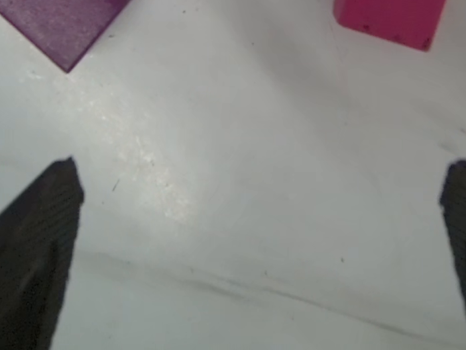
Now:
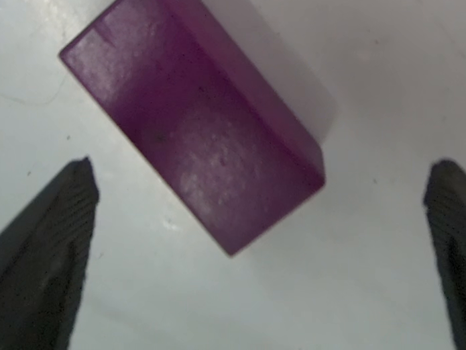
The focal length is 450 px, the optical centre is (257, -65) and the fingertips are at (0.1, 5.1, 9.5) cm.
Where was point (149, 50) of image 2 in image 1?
out of view
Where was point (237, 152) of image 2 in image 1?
out of view
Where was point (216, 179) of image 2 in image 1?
[44, 10]
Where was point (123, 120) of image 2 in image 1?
out of view
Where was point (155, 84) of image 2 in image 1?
out of view
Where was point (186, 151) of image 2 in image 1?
out of view
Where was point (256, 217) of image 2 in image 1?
[79, 36]
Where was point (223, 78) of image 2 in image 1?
out of view
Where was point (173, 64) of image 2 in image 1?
out of view
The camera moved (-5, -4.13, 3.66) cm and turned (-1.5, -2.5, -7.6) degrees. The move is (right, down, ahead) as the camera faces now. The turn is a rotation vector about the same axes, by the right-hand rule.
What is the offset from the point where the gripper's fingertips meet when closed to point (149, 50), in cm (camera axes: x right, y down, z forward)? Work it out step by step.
Same point in image 1: out of view, so can't triangulate
Depth by eye ≈ 9.6 cm
Right of the camera ≈ -2.3 cm
Down from the camera ≈ 2.3 cm
Offset = (right, down, depth) - fingertips = (-2.3, 2.3, 9.6) - (0.1, 5.1, 9.5) = (-2.4, -2.8, 0.1) cm
Between the fingers? no
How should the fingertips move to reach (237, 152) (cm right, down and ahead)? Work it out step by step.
Same point in image 1: out of view, so can't triangulate
Depth by eye ≈ 9.8 cm
Right of the camera ≈ -0.4 cm
Down from the camera ≈ 4.4 cm
Offset = (right, down, depth) - fingertips = (-0.4, 4.4, 9.8) - (0.1, 5.1, 9.5) = (-0.5, -0.7, 0.3) cm
Between the fingers? maybe
